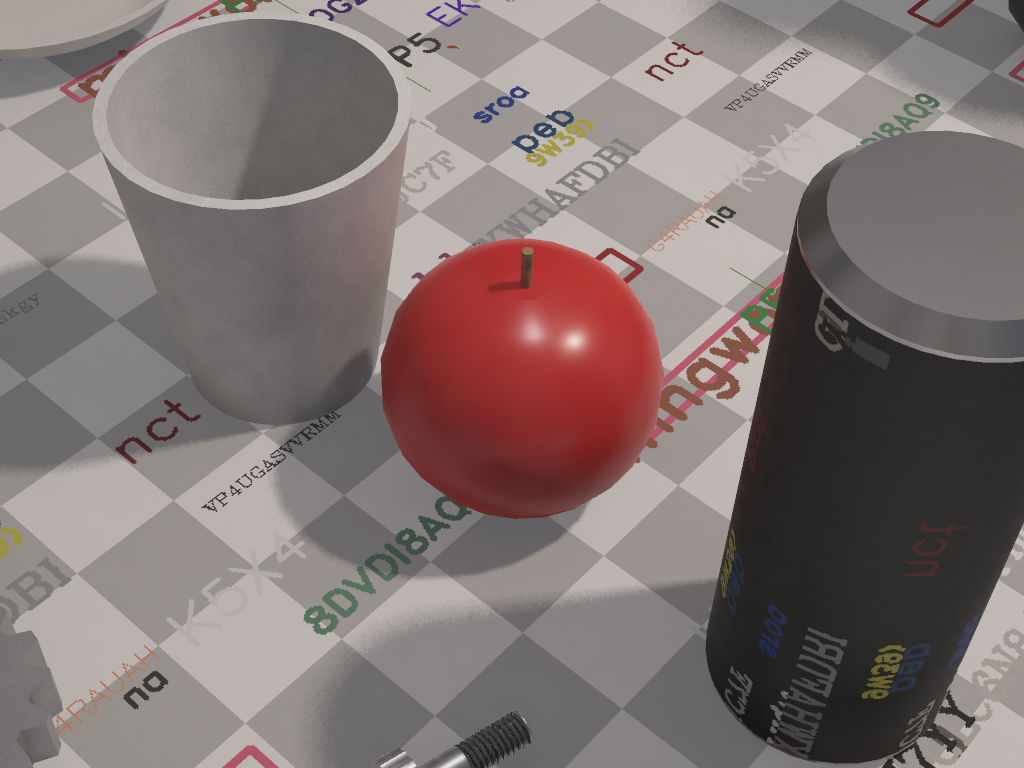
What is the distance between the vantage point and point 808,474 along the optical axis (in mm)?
271

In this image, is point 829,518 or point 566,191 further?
point 566,191

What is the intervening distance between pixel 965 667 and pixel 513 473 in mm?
111

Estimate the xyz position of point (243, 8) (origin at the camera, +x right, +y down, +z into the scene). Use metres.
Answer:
(-0.088, -0.123, 0.511)

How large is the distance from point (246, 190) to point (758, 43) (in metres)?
0.192

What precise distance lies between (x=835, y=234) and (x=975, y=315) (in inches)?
1.01

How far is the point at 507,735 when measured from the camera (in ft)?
1.058

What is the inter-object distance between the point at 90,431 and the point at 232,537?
0.050 metres

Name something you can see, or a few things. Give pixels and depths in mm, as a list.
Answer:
- bolt (472, 748): 320 mm

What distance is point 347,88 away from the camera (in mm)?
375

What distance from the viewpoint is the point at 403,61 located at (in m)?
0.495

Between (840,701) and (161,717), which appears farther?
(161,717)

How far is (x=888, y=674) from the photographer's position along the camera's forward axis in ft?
0.992

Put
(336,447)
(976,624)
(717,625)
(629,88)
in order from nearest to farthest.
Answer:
(976,624)
(717,625)
(336,447)
(629,88)

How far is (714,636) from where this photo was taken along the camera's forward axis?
0.335 m

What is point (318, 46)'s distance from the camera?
373 mm

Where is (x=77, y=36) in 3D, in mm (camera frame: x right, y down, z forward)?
(-129, -103, 465)

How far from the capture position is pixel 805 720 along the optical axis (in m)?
0.319
